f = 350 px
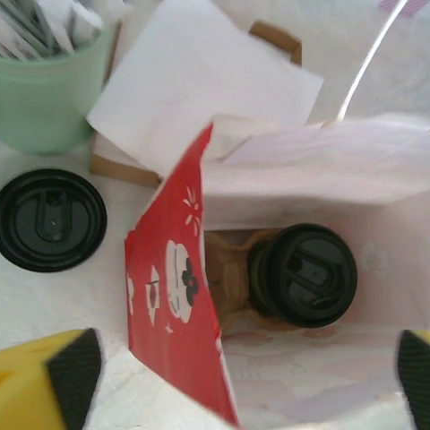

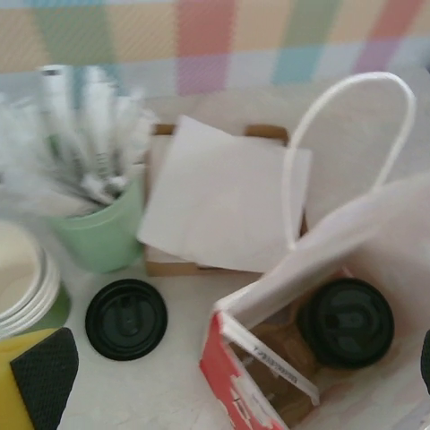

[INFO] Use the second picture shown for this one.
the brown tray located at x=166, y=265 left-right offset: left: 4 inches
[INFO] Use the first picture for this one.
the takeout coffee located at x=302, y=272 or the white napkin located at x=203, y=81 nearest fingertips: the takeout coffee
